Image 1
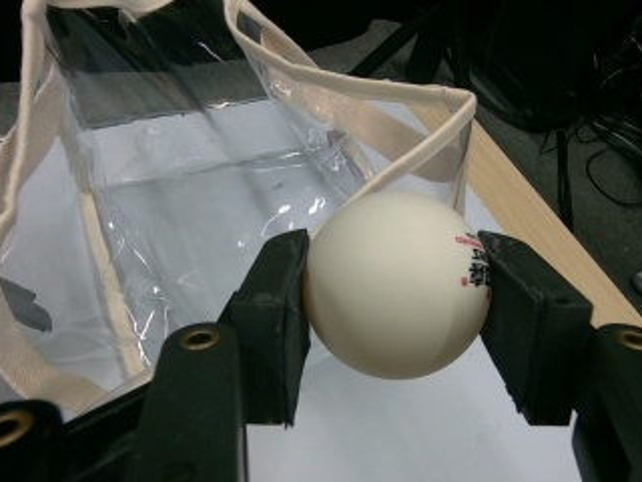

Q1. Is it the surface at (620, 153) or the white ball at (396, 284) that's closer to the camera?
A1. white ball at (396, 284)

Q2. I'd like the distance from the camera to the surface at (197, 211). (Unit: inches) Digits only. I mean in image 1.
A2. 15.0

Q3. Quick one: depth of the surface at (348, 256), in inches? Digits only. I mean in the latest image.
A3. 3.4

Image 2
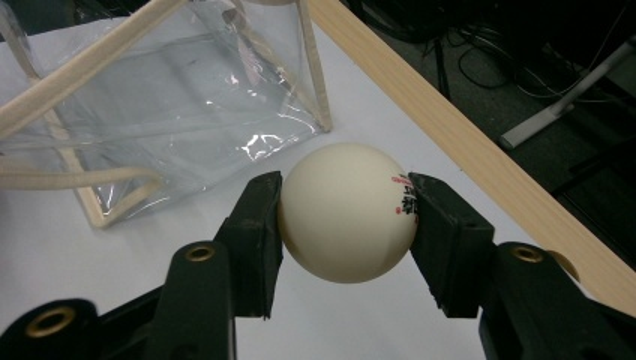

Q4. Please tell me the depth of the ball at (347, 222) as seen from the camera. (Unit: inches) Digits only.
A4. 3.2

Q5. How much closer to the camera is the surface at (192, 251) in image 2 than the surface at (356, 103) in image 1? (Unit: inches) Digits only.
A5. 8.6

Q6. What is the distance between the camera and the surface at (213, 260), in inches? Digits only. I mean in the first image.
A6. 14.2

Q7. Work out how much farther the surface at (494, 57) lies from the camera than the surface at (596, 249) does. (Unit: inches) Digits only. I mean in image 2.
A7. 47.6

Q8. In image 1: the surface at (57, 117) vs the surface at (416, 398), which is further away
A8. surface at (416, 398)

